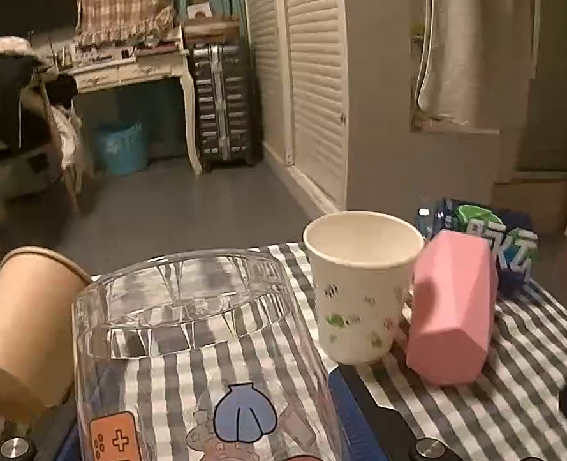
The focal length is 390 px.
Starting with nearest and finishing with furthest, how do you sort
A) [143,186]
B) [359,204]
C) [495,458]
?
[495,458]
[359,204]
[143,186]

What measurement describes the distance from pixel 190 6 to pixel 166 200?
4.310 ft

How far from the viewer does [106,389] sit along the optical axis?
0.259ft

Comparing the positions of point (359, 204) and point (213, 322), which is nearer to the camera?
point (213, 322)

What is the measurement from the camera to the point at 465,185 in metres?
1.290

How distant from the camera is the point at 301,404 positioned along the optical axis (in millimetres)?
85

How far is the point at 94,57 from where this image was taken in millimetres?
1903

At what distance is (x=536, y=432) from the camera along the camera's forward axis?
18.4cm

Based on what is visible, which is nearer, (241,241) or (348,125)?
(348,125)

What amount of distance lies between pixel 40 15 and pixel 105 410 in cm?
274.6

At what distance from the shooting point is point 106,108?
7.575 feet

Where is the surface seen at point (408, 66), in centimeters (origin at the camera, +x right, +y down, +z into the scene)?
(38.1, -48.7, 105.3)

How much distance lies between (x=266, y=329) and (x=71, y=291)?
18.0 centimetres

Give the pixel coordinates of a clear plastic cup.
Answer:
(211, 408)

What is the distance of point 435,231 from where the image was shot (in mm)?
305

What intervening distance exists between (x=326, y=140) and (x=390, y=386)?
4.320ft

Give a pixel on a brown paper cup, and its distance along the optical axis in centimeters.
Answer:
(13, 332), 17.5 centimeters

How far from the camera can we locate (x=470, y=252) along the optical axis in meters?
0.257

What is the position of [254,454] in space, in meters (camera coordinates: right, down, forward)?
(-0.005, 0.047, 0.073)
